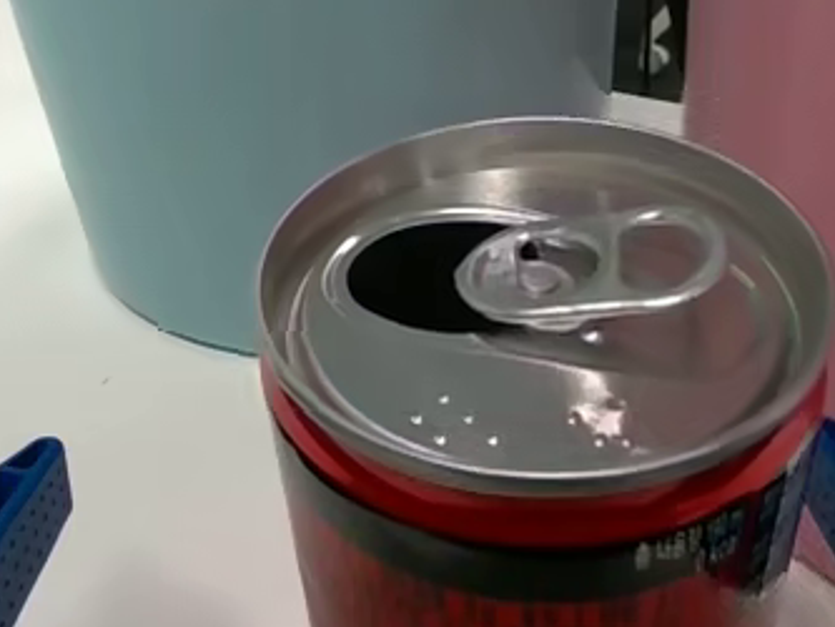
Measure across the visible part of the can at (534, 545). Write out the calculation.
True size ~ 4.4 cm
Opposite edges: (297, 545), (791, 545)
Size in the image = 791 - 297 = 494 px
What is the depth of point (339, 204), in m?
0.101
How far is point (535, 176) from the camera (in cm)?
10.3
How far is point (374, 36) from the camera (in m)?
0.188
